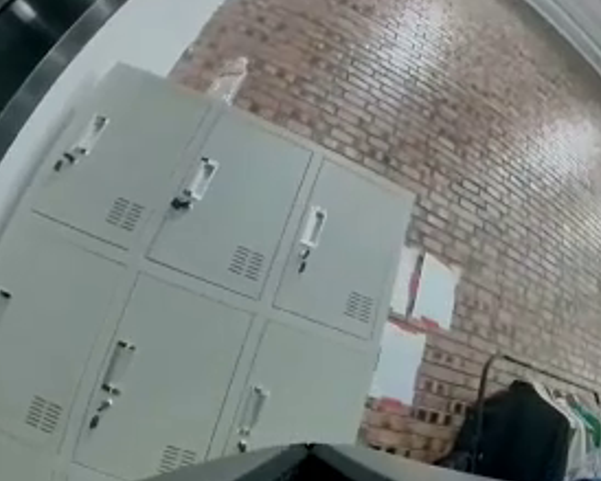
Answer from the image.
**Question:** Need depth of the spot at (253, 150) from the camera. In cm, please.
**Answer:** Roughly 80.7 cm from the viewpoint.

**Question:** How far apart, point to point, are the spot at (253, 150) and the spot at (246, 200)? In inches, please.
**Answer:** The distance is about 5.4 in.

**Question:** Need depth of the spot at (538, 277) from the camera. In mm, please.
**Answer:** It's roughly 1604 mm from the lens.

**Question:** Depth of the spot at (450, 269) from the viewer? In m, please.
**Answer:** Somewhere near 1.400 m.

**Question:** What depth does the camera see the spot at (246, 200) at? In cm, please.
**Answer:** Roughly 76.3 cm.

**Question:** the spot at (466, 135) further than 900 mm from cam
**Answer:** yes

